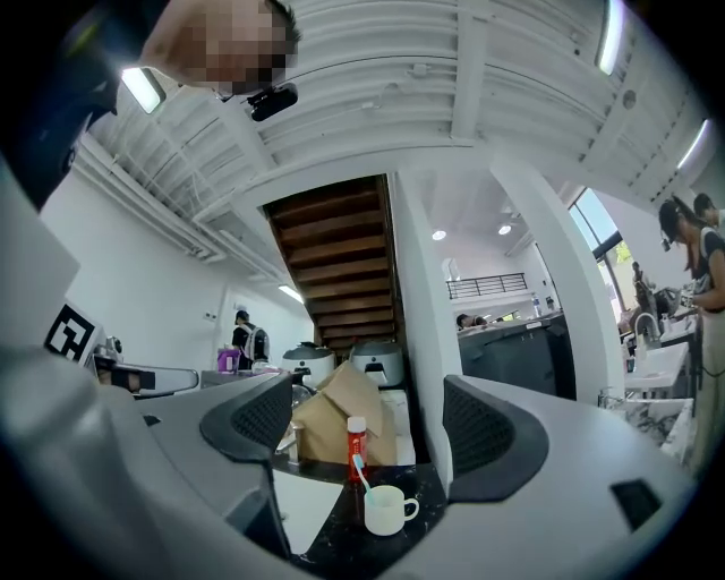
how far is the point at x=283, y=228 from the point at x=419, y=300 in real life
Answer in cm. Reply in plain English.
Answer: Measured in 3D, the distance from the point at x=419, y=300 to the point at x=283, y=228 is 167 centimeters.
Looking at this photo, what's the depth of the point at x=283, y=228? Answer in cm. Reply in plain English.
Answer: In camera coordinates, the point at x=283, y=228 has a depth of 181 centimeters.
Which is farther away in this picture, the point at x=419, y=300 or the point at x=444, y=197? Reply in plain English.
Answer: Out of the point at x=419, y=300 and the point at x=444, y=197, the one further from the camera is the point at x=444, y=197.
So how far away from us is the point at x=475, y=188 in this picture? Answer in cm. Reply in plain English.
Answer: In this image, the depth of the point at x=475, y=188 is roughly 376 centimeters.
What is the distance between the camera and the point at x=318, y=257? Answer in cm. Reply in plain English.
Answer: From where the picture was taken, the point at x=318, y=257 is about 193 centimeters away.
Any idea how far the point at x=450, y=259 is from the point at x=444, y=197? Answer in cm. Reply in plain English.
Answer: The point at x=444, y=197 lies at a distance from the point at x=450, y=259 of about 316 centimeters.
